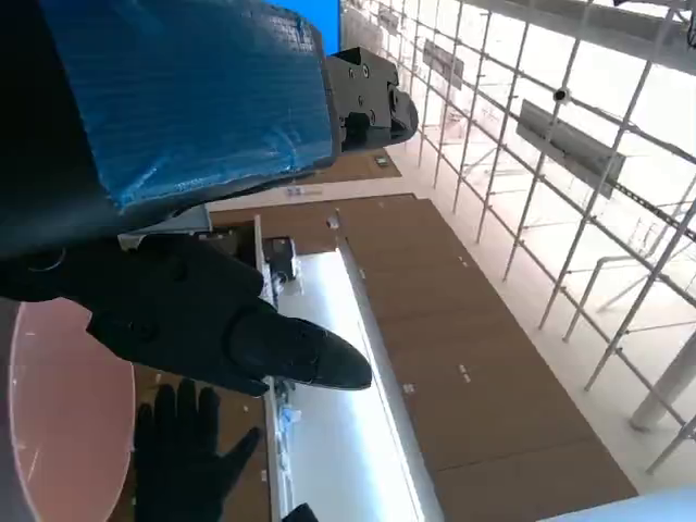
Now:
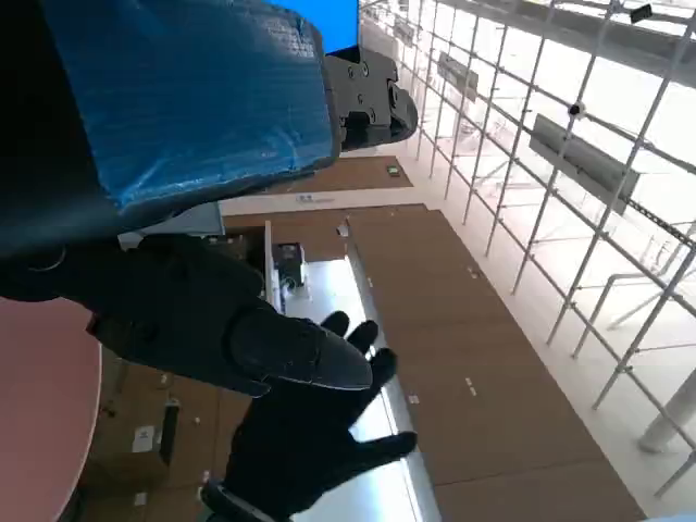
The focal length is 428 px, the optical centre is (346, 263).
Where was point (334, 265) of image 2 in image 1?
[325, 258]
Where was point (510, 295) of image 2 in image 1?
[501, 282]
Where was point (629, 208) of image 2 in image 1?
[615, 191]
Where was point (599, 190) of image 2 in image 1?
[586, 174]
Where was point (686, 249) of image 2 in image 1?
[672, 230]
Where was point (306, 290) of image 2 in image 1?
[298, 284]
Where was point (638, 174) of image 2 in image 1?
[624, 157]
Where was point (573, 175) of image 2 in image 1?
[560, 160]
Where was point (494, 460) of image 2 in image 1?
[489, 445]
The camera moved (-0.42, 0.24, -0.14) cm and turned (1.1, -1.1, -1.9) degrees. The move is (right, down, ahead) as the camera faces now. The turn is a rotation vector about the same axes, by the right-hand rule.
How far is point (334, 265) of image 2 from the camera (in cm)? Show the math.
Same point in image 1: (325, 258)
Lens distortion: small
Without the rotation = (325, 258) rotated by (-1.1, 1.1, 1.9) degrees = (333, 266)
Parallax in x = 333 - 334 = -1 px, too small to triangulate
Depth by eye: about 366.8 cm
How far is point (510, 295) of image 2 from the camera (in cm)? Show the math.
Same point in image 1: (501, 282)
Lens distortion: small
Without the rotation = (501, 282) rotated by (-1.1, 1.1, 1.9) degrees = (510, 296)
Parallax in y = 296 - 295 = 1 px, too small to triangulate
Depth by eye: about 356.0 cm
